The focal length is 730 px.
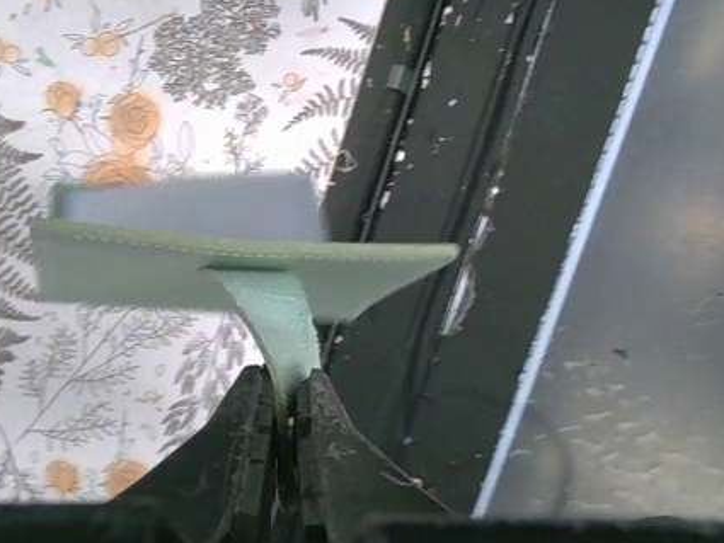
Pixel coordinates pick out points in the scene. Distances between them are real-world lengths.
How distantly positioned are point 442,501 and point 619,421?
0.126m

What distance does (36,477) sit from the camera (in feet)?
1.369

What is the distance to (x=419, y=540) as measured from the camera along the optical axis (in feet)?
0.108

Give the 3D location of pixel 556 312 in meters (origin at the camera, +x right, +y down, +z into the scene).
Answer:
(0.119, 0.026, 0.464)

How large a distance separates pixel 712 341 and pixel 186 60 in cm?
37.1

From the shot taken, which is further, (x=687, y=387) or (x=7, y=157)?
(x=687, y=387)

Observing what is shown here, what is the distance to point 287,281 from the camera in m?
0.172

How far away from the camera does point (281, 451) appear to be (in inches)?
4.62

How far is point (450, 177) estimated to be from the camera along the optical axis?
44.0cm

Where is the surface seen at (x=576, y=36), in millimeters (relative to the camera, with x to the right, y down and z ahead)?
(123, -136, 439)

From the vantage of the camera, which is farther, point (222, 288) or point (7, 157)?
point (7, 157)

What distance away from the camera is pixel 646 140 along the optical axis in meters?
0.459

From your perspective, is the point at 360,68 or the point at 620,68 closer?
the point at 360,68

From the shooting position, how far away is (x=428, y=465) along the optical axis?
0.462 m

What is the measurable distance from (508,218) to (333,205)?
105 mm

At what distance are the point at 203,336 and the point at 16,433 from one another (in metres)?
0.125

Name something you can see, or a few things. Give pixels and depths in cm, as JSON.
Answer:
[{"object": "flat sage-green folding card holder", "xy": [237, 261], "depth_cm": 17.0}]

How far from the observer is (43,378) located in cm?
40.9
